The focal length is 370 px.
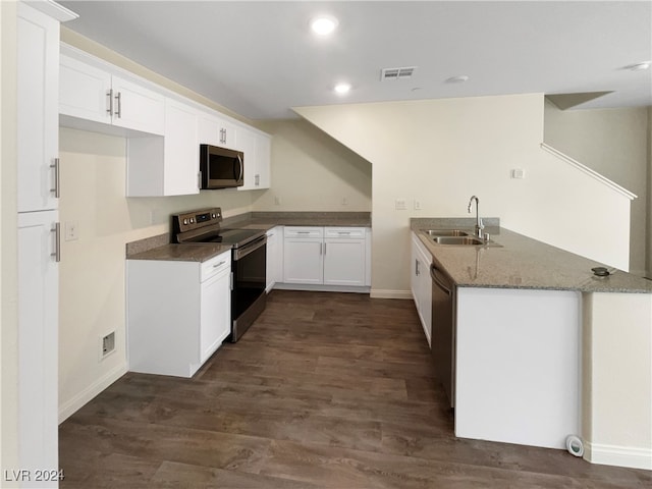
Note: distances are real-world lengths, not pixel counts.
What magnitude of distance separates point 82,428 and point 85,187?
1410 millimetres

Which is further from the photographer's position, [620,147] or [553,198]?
[620,147]

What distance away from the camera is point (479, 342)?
195 cm

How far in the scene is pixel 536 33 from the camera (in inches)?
93.9

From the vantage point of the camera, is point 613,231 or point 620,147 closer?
point 613,231

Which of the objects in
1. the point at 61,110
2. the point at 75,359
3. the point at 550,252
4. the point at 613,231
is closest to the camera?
the point at 61,110

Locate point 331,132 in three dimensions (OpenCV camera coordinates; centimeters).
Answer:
(7, -134, 443)

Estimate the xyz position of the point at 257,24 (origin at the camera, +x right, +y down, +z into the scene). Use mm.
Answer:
(-417, -1330, 2229)

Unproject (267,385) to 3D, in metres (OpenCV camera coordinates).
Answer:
(-0.41, 0.98, 2.55)

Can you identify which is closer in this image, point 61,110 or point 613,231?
point 61,110

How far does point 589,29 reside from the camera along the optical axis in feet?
7.69

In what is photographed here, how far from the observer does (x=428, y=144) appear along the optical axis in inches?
168

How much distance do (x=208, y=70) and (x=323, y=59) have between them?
970mm

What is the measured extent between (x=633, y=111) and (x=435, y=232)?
3.40 meters

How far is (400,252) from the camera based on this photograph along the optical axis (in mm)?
4508

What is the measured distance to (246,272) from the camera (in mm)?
3523

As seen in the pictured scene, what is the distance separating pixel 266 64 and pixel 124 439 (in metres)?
2.72

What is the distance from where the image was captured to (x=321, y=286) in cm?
491

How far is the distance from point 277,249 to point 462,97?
2826mm

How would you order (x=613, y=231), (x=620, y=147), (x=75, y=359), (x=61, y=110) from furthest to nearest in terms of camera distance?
(x=620, y=147) → (x=613, y=231) → (x=75, y=359) → (x=61, y=110)

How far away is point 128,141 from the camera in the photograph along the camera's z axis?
8.79 feet

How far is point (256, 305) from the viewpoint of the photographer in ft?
12.5

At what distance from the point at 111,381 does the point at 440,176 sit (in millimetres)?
3749
